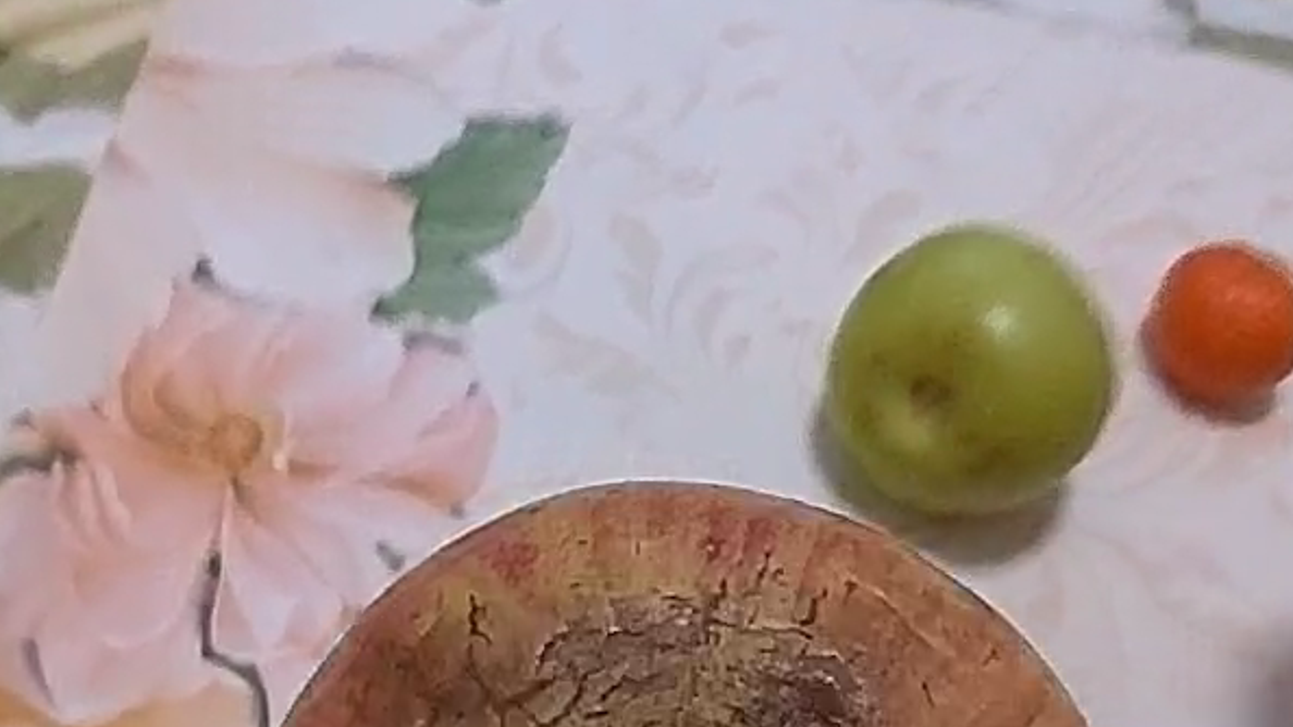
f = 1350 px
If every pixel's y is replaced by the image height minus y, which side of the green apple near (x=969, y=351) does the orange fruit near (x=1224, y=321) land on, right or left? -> right
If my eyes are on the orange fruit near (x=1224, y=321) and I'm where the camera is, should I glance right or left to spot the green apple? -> left
